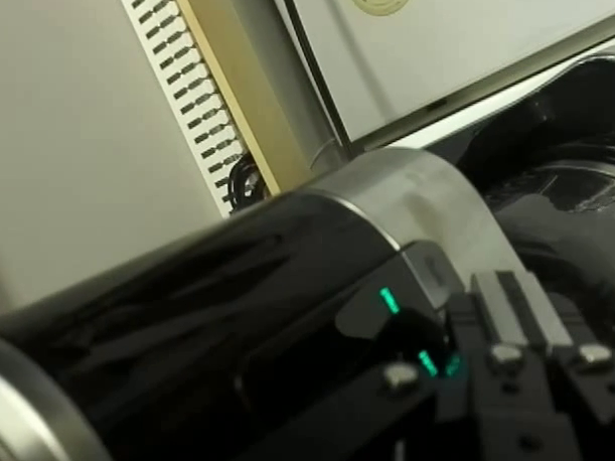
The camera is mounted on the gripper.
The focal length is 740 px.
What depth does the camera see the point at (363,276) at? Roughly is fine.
Around 6 inches
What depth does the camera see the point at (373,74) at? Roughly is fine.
Around 26 inches
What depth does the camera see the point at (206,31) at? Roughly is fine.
Around 24 inches
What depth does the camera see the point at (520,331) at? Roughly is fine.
Around 5 inches
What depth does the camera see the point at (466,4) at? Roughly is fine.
Around 23 inches
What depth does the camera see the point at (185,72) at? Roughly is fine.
Around 24 inches
